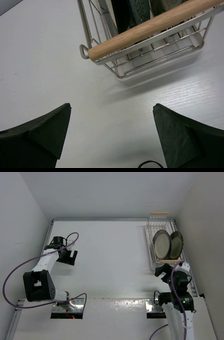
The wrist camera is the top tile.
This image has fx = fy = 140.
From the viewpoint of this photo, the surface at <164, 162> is 256mm away.
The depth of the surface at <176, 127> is 94mm.
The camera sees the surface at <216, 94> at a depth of 249mm.
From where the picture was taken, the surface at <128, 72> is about 320mm away.
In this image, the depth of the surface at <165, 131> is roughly 115mm.
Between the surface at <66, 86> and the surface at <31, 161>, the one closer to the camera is the surface at <31, 161>.
